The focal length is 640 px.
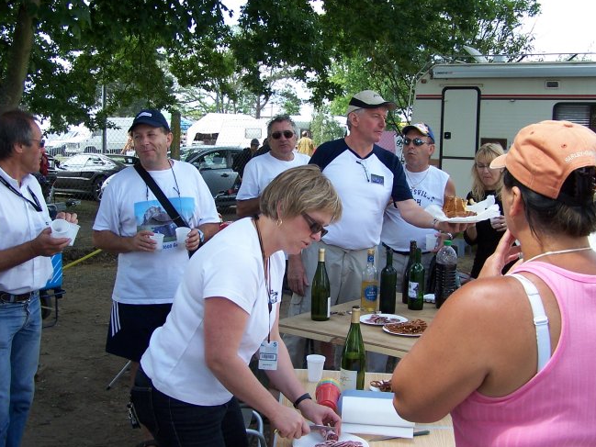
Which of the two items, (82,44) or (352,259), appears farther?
(82,44)

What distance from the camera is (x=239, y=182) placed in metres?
16.1

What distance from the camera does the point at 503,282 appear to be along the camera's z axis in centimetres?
129

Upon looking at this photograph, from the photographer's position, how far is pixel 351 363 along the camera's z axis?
2.89 m

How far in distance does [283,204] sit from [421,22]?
961cm

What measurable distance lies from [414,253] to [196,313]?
2078 millimetres

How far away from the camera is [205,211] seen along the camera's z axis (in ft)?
12.8

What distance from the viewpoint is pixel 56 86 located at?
10481 millimetres

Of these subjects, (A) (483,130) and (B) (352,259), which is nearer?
(B) (352,259)

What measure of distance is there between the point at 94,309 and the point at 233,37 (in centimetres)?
489

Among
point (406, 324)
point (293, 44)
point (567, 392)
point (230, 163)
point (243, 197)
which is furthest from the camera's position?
point (230, 163)

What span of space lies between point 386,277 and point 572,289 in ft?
8.61

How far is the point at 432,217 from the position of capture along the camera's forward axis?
4.10 meters

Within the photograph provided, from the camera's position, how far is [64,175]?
58.2 feet

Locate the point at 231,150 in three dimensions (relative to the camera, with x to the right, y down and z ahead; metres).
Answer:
(-1.80, -1.98, 17.32)

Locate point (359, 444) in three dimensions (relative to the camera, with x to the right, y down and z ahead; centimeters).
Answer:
(21, 76, 220)

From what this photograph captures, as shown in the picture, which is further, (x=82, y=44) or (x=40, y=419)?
(x=82, y=44)

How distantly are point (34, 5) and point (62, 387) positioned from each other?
3377 millimetres

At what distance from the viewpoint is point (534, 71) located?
973 cm

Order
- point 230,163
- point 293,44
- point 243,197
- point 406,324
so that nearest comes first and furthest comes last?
point 406,324 → point 243,197 → point 293,44 → point 230,163

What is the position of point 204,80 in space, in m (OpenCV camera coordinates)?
(-1.79, -2.74, 12.14)

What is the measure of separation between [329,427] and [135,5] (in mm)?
6069

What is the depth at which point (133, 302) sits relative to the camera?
363 centimetres
